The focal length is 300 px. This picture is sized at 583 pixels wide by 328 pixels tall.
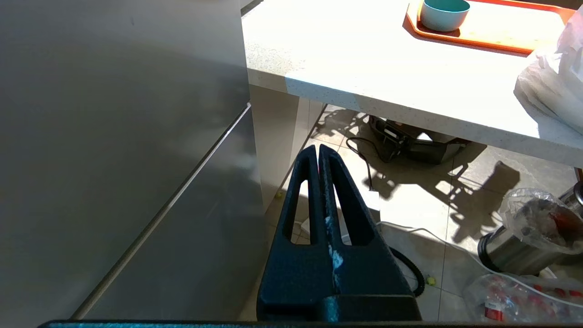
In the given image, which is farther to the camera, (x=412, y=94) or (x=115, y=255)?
(x=412, y=94)

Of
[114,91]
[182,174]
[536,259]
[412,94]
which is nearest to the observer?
[114,91]

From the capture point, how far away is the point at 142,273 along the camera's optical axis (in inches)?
15.98

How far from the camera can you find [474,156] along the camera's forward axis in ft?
5.404

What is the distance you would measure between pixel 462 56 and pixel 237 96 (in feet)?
1.695

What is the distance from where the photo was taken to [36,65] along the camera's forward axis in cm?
22.0

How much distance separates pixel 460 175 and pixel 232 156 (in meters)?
1.414

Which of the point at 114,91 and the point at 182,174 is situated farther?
the point at 182,174

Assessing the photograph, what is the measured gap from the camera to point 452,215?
4.540ft

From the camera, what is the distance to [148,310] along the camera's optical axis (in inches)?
17.52

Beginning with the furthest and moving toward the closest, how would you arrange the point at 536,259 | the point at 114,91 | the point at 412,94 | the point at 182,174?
1. the point at 536,259
2. the point at 412,94
3. the point at 182,174
4. the point at 114,91

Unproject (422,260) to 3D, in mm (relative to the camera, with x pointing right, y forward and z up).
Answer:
(536, 1234, -393)

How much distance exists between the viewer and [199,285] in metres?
0.582

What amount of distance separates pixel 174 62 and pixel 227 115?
0.496 feet

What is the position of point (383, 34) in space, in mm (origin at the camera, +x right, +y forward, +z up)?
(219, 728, 324)

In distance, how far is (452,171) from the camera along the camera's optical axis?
157.5 cm

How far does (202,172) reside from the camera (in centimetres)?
47.0

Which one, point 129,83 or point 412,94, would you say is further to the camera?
point 412,94

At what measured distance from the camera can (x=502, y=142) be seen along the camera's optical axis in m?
0.520

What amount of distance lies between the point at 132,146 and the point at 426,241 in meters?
1.278

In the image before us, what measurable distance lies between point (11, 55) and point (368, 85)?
1.731 ft

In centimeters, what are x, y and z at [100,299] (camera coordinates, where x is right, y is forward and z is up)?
(-23.0, 34.7, -15.9)

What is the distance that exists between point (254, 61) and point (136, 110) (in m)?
0.386
